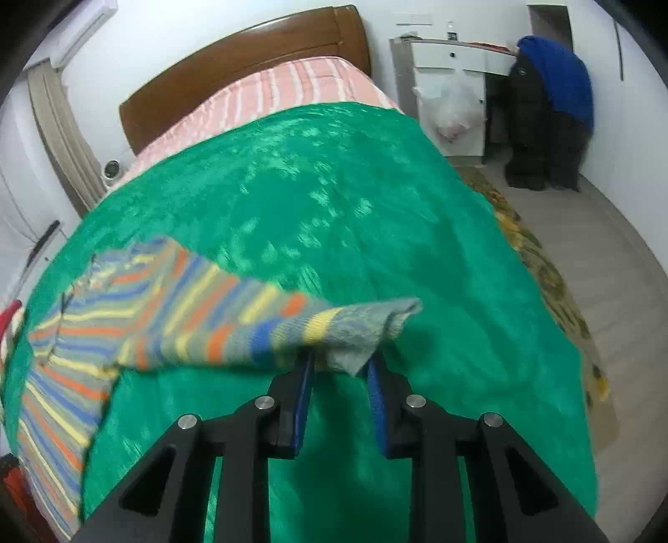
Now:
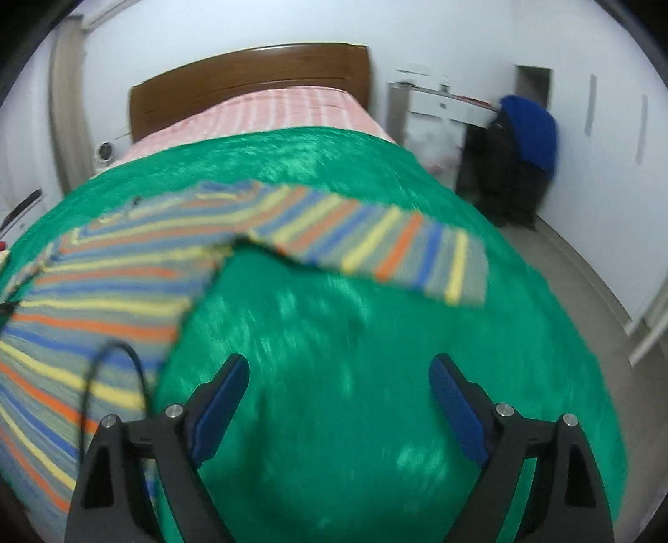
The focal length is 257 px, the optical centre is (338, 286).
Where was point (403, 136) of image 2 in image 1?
[415, 96]
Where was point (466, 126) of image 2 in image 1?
[485, 76]
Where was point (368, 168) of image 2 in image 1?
[301, 177]
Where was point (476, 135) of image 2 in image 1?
[499, 84]
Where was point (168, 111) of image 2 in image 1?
[161, 118]
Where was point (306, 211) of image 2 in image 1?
[178, 301]
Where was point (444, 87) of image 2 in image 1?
[451, 34]
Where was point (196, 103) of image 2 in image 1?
[187, 104]
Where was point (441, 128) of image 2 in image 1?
[457, 81]
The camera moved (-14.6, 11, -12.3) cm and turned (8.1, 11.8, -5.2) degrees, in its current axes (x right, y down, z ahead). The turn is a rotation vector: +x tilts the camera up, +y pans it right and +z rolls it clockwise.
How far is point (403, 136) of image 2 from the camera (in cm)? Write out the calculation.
In image 1: (415, 96)
Lens distortion: too large to triangulate
Depth ≈ 127.3 cm
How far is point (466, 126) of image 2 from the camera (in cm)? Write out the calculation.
In image 1: (485, 76)
Lens distortion: too large to triangulate
Depth ≈ 117.5 cm
